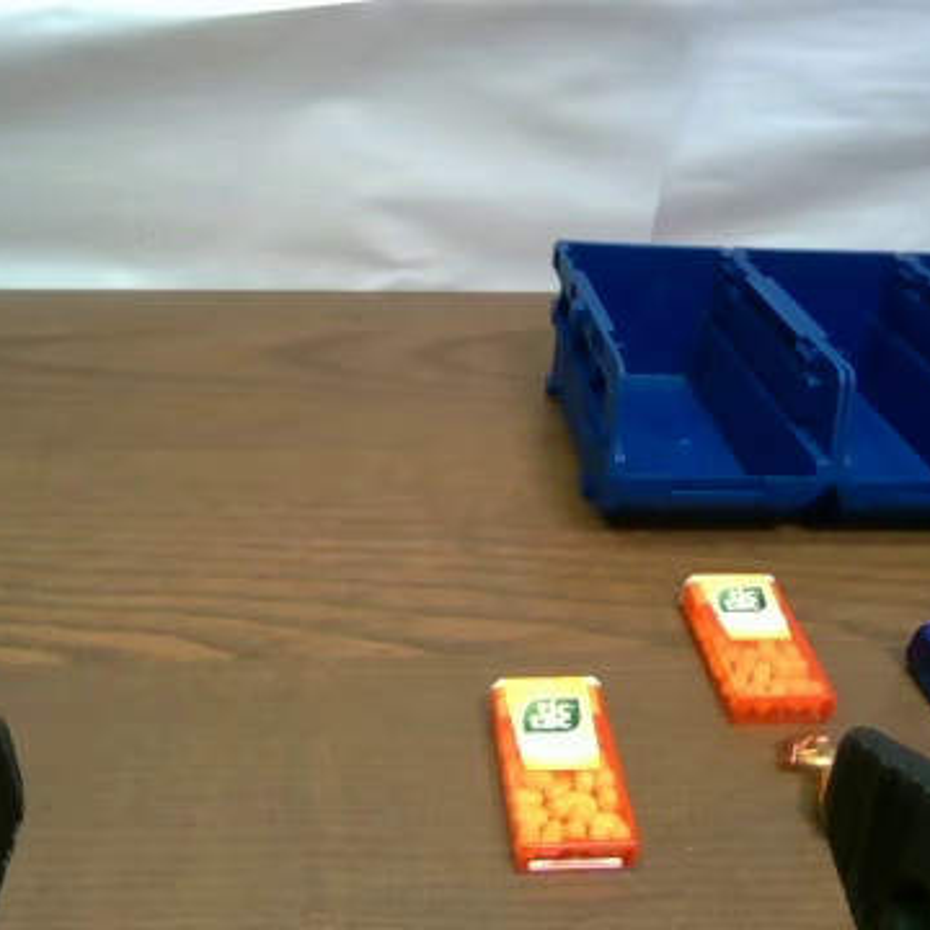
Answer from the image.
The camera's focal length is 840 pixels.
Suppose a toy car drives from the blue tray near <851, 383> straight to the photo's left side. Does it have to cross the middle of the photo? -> Yes
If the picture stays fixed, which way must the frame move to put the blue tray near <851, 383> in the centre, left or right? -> Right
